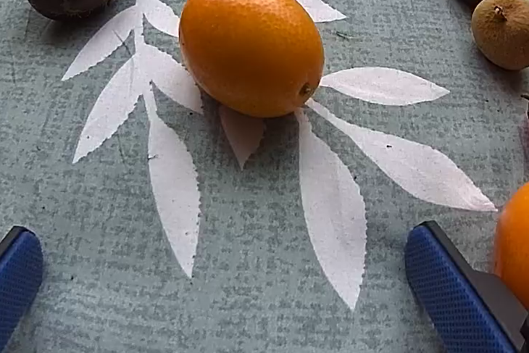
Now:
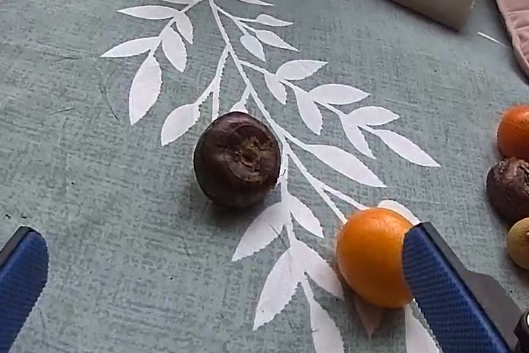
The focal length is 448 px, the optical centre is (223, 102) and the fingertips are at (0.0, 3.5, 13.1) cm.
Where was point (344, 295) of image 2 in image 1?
[203, 106]
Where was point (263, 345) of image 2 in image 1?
[83, 182]
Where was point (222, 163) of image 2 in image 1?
out of view
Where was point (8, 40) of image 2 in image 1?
out of view
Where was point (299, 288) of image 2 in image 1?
[140, 102]
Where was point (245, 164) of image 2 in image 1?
out of view
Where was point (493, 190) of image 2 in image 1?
out of view
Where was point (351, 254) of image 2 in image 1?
[192, 37]
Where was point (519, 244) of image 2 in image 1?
[488, 29]
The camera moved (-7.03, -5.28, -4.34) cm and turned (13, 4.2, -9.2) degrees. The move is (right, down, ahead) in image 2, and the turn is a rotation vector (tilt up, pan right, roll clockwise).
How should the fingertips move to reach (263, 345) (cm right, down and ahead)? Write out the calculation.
Same point in image 1: (83, 182)
Lens distortion: noticeable, but triangulation still works here
Without the rotation = (83, 182) rotated by (-13, -4.2, 9.2) degrees = (15, 268)
Parallax in x = 15 − 263 = -248 px
Pixels from centre = 15 − 223 = -208 px
Depth = (focal length × move right − pixels from centre × move ahead) / parallax = (448 × (-7.03) − (-208) × (-4.34)) / (-248) = (-3149.44 − 902.72) / (-248) = -4052.16 / (-248) = 16.3 cm
Right of the camera ≈ 1.6 cm
Down from the camera ≈ 9.9 cm
Offset = (right, down, depth) − fingertips = (1.6, 9.9, 16.3) − (0.0, 3.5, 13.1) = (1.6, 6.4, 3.2) cm
Is that point where the fingertips would close? no
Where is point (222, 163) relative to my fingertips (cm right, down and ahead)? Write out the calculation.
Same point in image 1: out of view, so can't triangulate
Estimated depth ≈ 19.3 cm
Right of the camera = (x − centre x) × depth / focal length = (222 − 223) × 19.3 / 448 = 0.0 cm
Down from the camera = (y − centre y) × depth / focal length = (163 − 102) × 19.3 / 448 = 2.6 cm
Offset = (right, down, depth) − fingertips = (0.0, 2.6, 19.3) − (0.0, 3.5, 13.1) = (0.0, -0.9, 6.2) cm
Is that point where the fingertips would close? no
